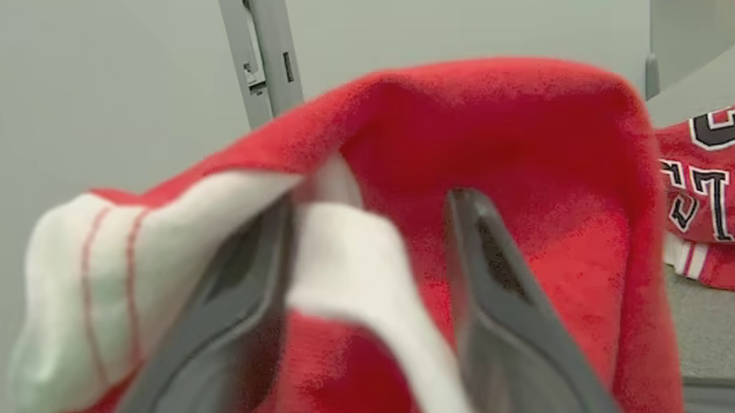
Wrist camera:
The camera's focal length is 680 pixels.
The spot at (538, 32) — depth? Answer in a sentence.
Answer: The z-distance from the camera to the spot at (538, 32) is 1061 mm.
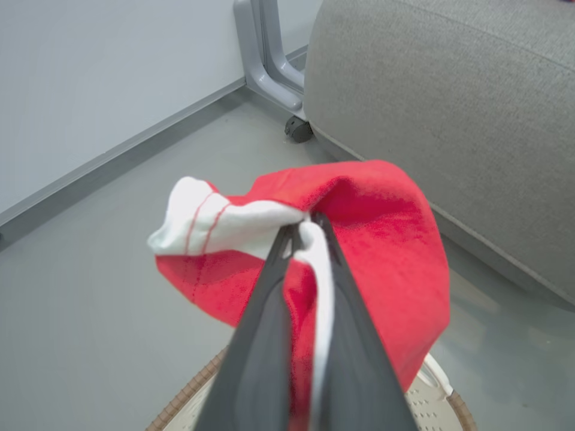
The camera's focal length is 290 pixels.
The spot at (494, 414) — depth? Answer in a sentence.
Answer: The z-distance from the camera to the spot at (494, 414) is 353 mm.
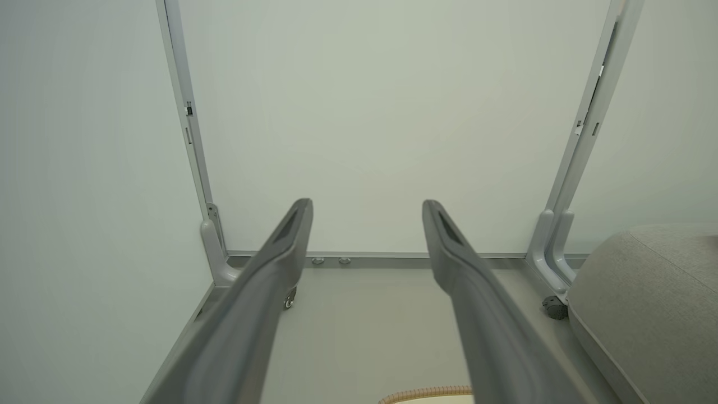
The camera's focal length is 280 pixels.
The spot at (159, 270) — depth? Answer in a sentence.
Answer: The z-distance from the camera to the spot at (159, 270) is 474 mm.
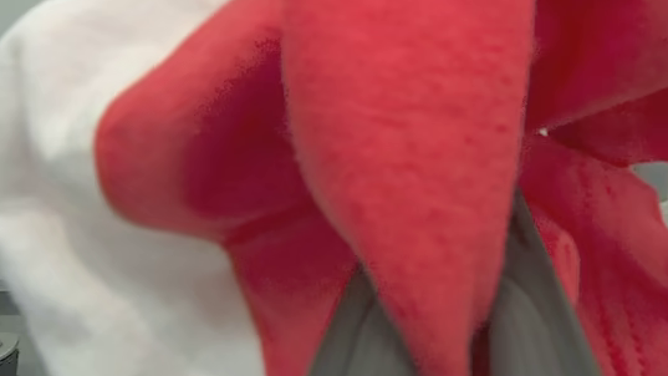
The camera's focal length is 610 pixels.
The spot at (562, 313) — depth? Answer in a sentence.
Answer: The z-distance from the camera to the spot at (562, 313) is 69 mm.
